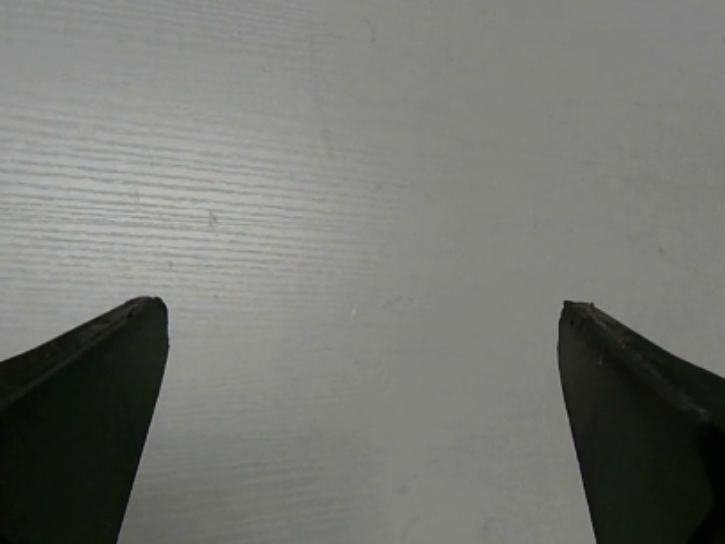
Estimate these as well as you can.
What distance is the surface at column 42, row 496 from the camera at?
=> About 101 mm.
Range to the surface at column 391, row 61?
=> About 338 mm.
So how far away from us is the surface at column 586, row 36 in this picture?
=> About 391 mm.
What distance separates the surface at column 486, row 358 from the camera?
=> About 343 mm.
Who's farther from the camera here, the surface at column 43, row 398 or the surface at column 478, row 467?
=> The surface at column 478, row 467.
